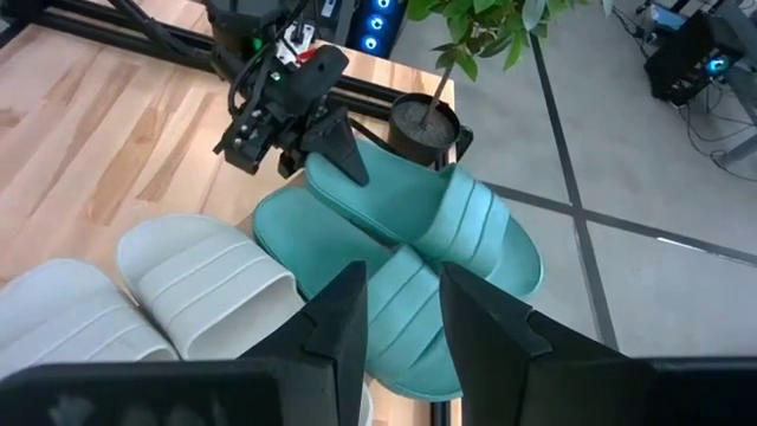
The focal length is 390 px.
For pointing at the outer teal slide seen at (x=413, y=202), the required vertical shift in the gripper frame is down.
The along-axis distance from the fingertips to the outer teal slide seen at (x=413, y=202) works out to 28 cm.
